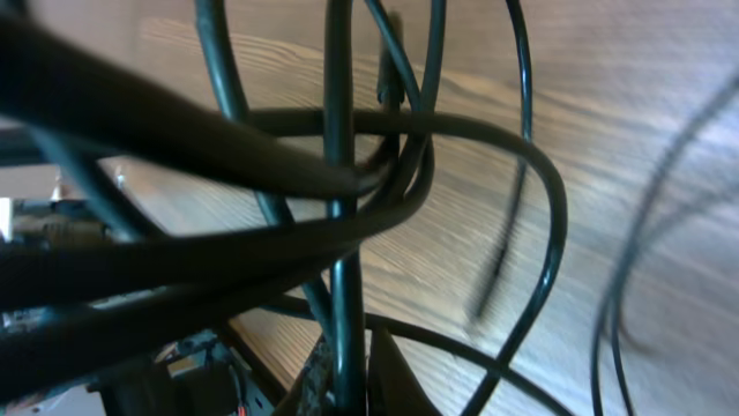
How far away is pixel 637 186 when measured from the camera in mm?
209

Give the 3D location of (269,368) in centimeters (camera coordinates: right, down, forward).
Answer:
(-11.5, 19.2, 44.3)

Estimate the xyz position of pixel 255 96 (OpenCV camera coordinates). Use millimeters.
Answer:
(-134, -133, 454)

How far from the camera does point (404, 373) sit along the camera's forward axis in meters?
0.068

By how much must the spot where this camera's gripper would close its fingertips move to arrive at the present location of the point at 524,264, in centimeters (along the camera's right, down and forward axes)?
(10.6, 0.4, 15.6)

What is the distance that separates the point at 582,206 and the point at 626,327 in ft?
0.241

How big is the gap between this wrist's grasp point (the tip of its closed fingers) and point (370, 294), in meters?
0.250

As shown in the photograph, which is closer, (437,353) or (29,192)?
(437,353)

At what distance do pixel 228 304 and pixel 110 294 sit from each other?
1.7 cm

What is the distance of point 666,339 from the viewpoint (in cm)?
20.2

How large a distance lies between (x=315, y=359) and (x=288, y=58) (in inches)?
15.64

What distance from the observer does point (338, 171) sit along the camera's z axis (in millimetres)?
76

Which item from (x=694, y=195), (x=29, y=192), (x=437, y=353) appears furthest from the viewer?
(x=29, y=192)

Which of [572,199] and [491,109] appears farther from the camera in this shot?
[491,109]

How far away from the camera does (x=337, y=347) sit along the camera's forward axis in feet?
0.246

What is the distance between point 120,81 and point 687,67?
0.837 ft

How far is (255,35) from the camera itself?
45.2 cm

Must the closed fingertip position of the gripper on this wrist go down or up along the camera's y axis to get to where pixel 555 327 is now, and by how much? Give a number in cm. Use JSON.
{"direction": "down", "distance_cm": 4.3}

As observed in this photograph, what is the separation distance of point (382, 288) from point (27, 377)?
298mm

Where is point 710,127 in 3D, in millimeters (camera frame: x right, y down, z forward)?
(175, -40, 189)

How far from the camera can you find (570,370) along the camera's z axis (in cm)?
23.3

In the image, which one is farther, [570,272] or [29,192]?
[29,192]

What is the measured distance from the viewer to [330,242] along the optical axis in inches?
2.87

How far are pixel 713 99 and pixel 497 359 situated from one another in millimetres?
195

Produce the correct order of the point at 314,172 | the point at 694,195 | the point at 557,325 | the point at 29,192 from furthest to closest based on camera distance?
the point at 29,192
the point at 557,325
the point at 694,195
the point at 314,172

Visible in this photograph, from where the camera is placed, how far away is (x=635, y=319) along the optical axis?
21.1cm

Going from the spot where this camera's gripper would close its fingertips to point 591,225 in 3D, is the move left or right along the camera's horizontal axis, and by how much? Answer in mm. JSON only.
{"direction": "right", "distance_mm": 136}
